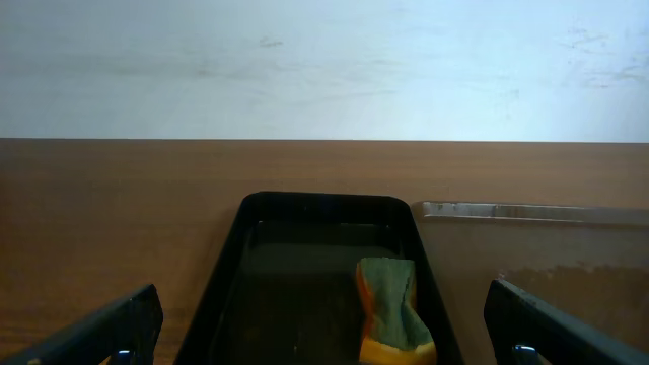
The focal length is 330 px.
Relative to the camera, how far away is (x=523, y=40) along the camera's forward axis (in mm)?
570

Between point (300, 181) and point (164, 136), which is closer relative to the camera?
point (300, 181)

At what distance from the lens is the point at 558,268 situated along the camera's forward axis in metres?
0.352

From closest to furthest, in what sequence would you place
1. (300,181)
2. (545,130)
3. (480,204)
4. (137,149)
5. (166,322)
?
1. (166,322)
2. (480,204)
3. (300,181)
4. (137,149)
5. (545,130)

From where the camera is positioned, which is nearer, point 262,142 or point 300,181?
point 300,181

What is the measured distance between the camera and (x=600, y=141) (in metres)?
0.676

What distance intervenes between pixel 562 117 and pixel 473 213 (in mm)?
387

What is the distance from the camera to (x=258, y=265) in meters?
0.339

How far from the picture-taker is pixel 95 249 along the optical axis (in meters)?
0.353

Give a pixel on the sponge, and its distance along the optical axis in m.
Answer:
[390,319], 0.253 m

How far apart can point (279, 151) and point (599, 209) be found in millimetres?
493

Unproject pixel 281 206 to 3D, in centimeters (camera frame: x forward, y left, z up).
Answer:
(39.2, 5.3, -2.7)

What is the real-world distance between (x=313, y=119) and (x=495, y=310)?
1.829 ft

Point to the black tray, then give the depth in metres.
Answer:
(326, 207), 0.392 metres

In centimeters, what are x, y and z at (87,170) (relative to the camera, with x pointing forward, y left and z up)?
(50.3, 36.7, 2.0)

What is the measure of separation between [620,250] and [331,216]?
34.1cm

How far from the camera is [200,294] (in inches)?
12.06

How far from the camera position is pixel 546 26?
561 millimetres

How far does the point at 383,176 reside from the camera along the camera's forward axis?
519mm
